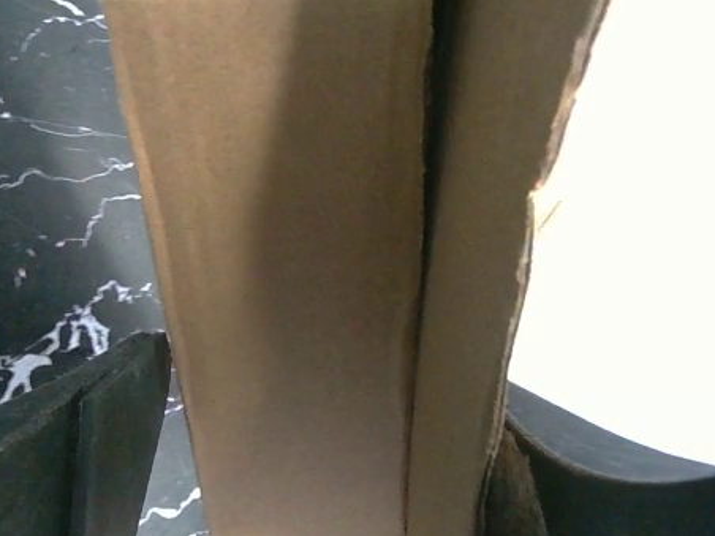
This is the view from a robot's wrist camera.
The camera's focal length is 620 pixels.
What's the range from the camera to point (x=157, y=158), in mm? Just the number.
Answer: 95
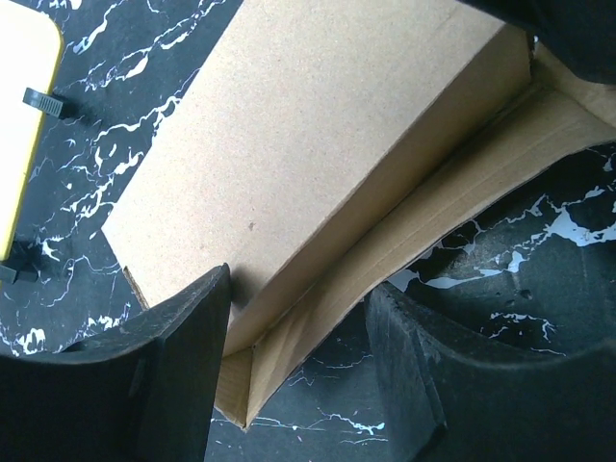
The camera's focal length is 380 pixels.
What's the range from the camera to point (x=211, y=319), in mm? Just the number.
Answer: 117
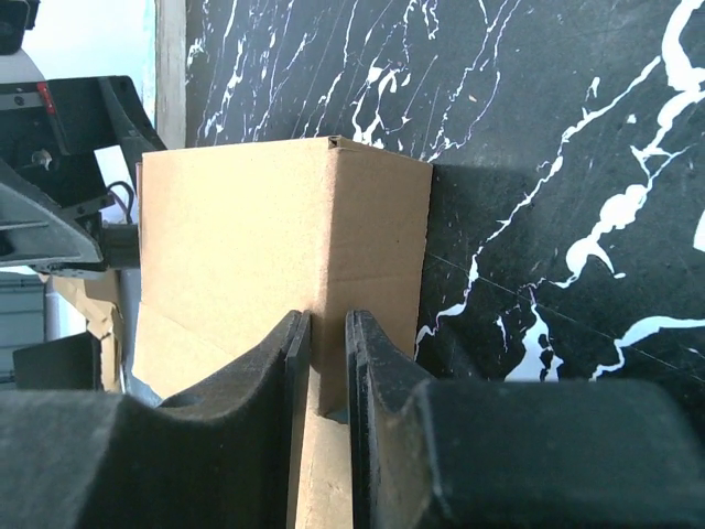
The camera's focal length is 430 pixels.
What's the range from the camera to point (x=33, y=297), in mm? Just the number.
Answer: 2720
